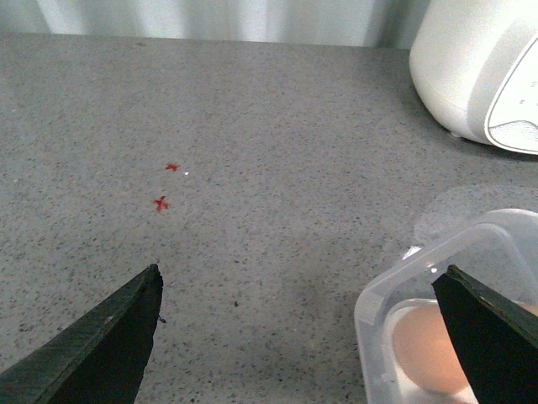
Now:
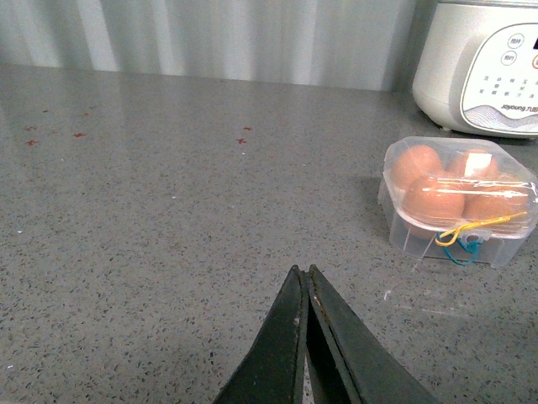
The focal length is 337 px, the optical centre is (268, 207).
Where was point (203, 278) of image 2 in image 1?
out of view
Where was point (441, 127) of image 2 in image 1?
[449, 132]
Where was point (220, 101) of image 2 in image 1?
[134, 94]
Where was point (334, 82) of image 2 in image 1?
[300, 35]
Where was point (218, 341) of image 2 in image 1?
out of view
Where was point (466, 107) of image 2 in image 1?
[493, 123]
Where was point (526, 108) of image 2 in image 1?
out of view
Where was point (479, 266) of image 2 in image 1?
out of view
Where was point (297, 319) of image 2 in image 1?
on the gripper
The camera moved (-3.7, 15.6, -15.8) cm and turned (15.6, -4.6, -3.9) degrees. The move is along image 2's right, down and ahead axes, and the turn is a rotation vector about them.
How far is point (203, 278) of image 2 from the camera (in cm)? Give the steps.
Match in image 1: out of view, so can't triangulate
Depth ≈ 23.2 cm
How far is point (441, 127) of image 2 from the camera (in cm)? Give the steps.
Match in image 1: (449, 132)
Lens distortion: small
Corrected for the turn = (449, 132) rotated by (-15.6, 4.6, 3.9) degrees = (484, 237)
Disparity in y = 237 - 127 = 110 px
Pixels from centre = 237 - 207 = 30 px
Depth = (focal length × move down - pixels from centre × move ahead) / disparity = (337 × 15.6 - 30 × (-15.8)) / 110 = (5257.2 - (-474)) / 110 = 5731.2 / 110 = 52.1 cm
